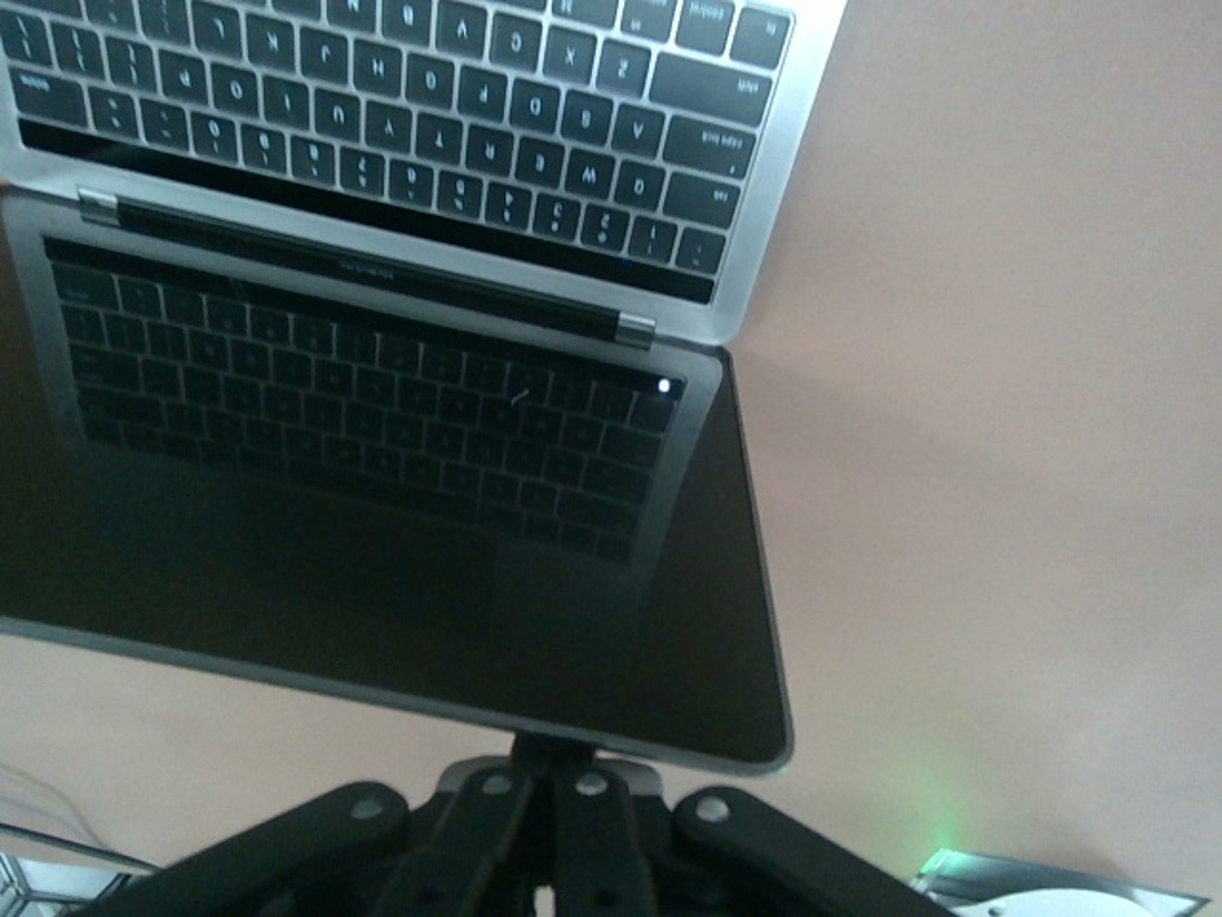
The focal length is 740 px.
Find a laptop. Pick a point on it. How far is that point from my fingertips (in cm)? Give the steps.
Where the fingertips would meet: at (567, 730), depth ≈ 16.4 cm
Laptop: at (489, 214), depth ≈ 28.3 cm
Forward = object depth − fingertip depth = 28.3 − 16.4 = 11.9 cm
Right of the fingertips ≈ -3.8 cm
Down from the fingertips ≈ -15.4 cm
Distance = √(forward² + right² + down²) = √(11.9² + (-3.8)² + (-15.4)²) = 19.8 cm
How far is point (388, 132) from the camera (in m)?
0.270
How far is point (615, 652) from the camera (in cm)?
15.9
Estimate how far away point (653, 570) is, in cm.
18.6
